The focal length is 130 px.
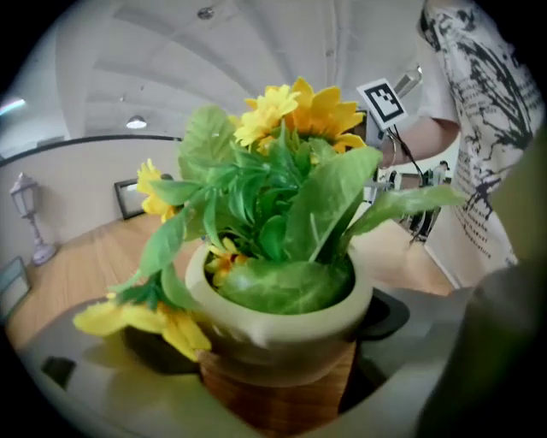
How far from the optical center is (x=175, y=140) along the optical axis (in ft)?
1.24

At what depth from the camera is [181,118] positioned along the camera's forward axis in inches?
126.95

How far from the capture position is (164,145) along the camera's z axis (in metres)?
0.34

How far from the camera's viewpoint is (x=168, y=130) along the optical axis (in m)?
3.46
